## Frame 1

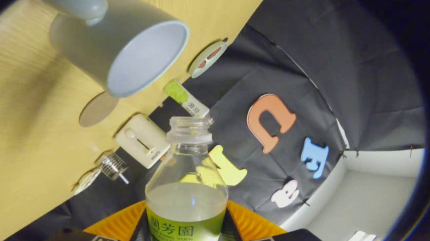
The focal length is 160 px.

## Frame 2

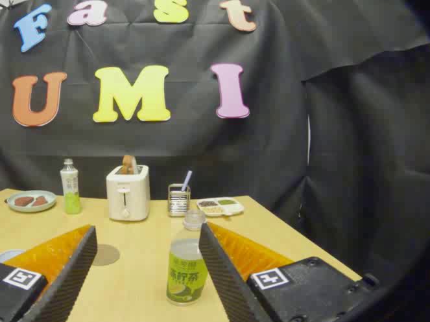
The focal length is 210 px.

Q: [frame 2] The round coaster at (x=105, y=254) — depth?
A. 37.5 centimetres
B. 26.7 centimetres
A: A.
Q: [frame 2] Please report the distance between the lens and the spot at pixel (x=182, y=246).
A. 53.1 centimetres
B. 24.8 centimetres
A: B.
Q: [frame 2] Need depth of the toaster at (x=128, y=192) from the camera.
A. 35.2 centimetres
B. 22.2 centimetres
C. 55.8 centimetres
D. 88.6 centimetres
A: C.
